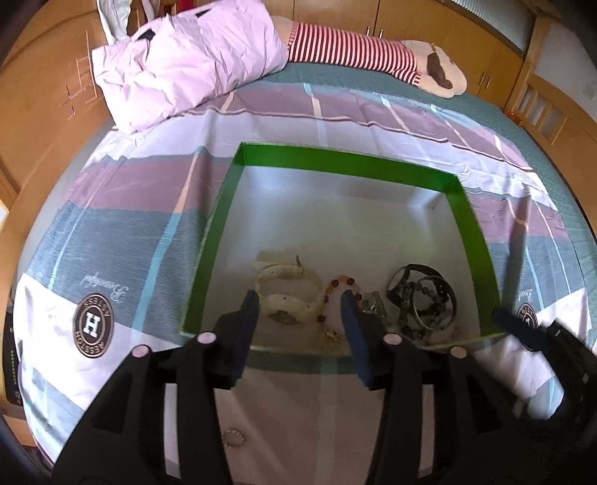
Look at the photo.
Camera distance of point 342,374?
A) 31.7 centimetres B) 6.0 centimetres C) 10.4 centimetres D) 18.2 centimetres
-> D) 18.2 centimetres
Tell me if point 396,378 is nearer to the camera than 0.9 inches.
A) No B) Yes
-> A) No
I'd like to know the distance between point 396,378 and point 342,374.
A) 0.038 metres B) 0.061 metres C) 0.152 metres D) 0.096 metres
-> C) 0.152 metres
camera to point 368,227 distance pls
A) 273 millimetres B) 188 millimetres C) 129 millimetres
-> A) 273 millimetres
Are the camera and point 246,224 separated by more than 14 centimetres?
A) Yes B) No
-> A) Yes
